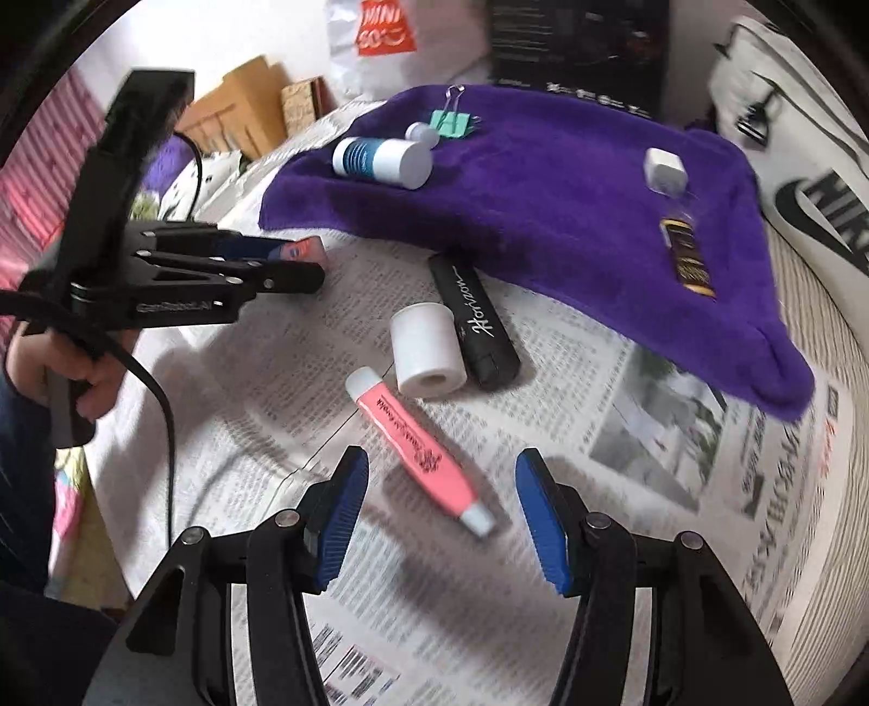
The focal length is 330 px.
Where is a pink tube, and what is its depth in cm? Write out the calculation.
Position in the image: (429, 464)
Edges: (405, 466), (434, 440)
Span in pixels = √((434 - 405)² + (466 - 440)²) = 39 px
Physical span ≈ 1.5 cm
Depth = focal length · physical span / span in pixels = 330 · 1.5 / 39 = 12.7 cm
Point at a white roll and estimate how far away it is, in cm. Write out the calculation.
Position in the image: (429, 366)
Edges: (419, 303), (435, 396)
Span in pixels = √((435 - 419)² + (396 - 303)²) = 94 px
Physical span ≈ 3.9 cm
Depth = focal length · physical span / span in pixels = 330 · 3.9 / 94 = 13.7 cm
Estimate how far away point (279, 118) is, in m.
0.62
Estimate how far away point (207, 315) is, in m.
0.11
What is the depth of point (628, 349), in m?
0.14
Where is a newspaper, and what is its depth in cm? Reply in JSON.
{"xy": [429, 613], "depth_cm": 10.3}
